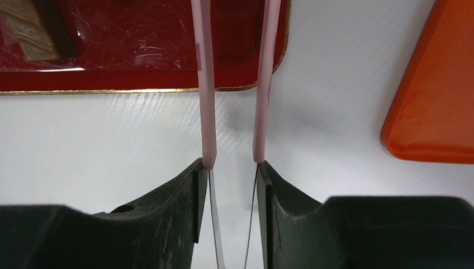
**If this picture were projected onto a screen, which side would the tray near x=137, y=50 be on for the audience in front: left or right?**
left

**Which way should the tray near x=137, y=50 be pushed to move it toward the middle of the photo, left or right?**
right

